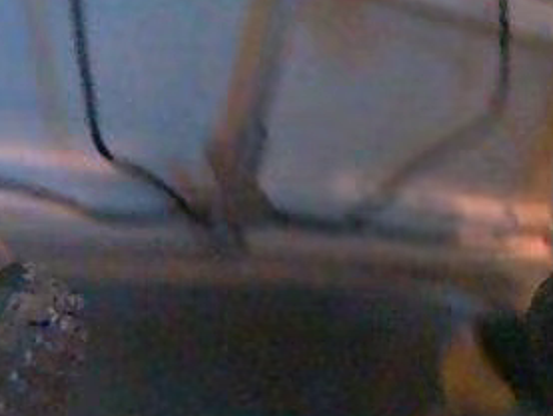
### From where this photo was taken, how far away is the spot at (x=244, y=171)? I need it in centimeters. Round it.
Looks like 58 cm.

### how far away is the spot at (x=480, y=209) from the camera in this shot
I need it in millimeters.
Estimated at 790 mm.

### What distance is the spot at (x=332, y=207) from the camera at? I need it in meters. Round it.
0.69 m, roughly.

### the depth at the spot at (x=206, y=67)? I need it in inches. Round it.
The camera is 23 in from the spot at (x=206, y=67).

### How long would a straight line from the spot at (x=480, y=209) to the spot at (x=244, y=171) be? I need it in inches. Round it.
12 in or so.

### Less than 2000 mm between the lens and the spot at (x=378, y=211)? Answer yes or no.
Yes

